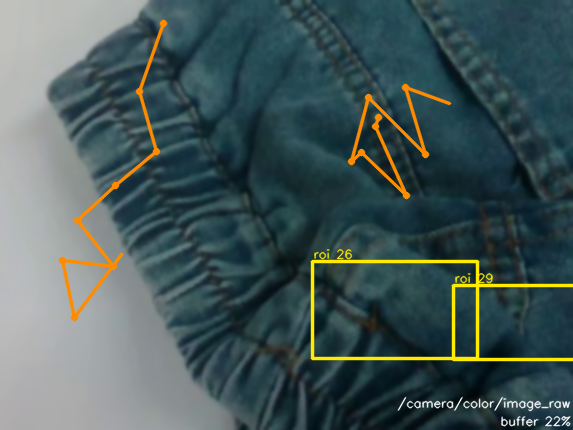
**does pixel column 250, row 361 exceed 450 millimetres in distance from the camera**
nope

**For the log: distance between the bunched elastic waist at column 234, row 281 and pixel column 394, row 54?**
approx. 92 millimetres

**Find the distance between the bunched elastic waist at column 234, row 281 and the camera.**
approx. 233 millimetres

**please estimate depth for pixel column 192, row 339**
approx. 229 millimetres

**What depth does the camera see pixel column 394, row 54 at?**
approx. 251 millimetres

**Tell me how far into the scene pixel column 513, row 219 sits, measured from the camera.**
approx. 235 millimetres

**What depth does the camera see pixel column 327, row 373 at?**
approx. 211 millimetres

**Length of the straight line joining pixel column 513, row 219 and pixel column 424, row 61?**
approx. 60 millimetres

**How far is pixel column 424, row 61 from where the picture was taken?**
approx. 251 millimetres

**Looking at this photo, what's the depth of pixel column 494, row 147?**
approx. 242 millimetres

